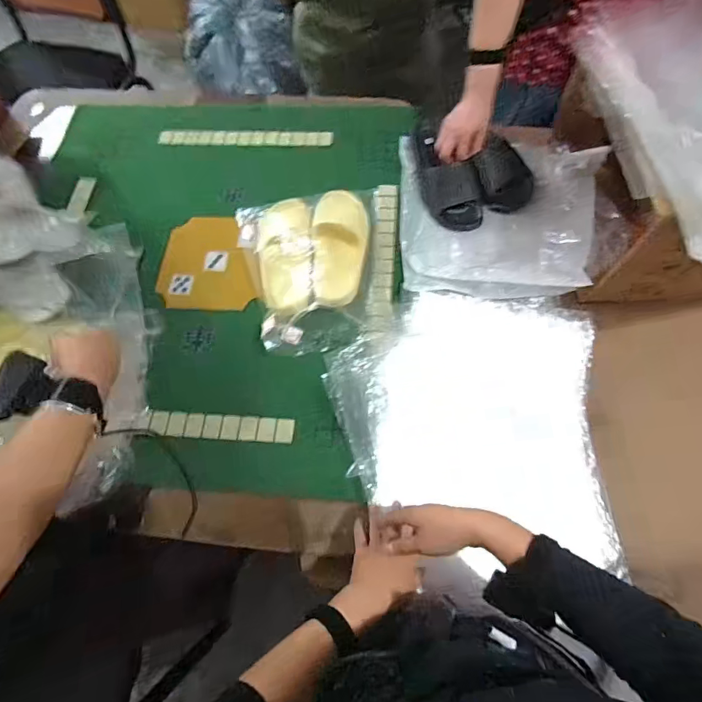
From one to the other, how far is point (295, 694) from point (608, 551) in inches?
17.77

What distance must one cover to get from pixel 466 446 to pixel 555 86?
738mm

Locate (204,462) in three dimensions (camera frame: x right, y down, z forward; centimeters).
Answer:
(-23.2, 17.9, 69.1)

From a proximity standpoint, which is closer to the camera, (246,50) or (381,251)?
(381,251)

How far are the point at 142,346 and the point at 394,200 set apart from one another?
1.782 feet

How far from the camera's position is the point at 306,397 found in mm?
714

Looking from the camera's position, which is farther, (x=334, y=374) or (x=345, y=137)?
(x=345, y=137)

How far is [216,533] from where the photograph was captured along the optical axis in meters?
0.660

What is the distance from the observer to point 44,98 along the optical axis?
3.476 ft

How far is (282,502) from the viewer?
676 mm

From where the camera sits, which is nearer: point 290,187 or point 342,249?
point 342,249

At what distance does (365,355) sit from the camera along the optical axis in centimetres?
70.8

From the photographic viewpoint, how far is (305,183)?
3.475 feet

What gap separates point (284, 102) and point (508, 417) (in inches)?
33.66

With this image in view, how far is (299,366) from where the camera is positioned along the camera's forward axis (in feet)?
2.407

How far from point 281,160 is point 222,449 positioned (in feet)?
2.299

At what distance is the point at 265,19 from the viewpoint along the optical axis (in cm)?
164.1

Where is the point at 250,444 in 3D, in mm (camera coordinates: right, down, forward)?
(-162, 155, 704)

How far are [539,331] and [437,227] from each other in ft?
0.953

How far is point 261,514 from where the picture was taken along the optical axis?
670 millimetres

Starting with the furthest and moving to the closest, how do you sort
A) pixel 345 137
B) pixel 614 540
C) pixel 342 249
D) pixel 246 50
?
1. pixel 246 50
2. pixel 345 137
3. pixel 342 249
4. pixel 614 540

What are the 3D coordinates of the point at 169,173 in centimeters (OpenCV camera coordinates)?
(-40.2, -39.3, 99.1)

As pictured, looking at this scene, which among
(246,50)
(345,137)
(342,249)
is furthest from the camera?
(246,50)
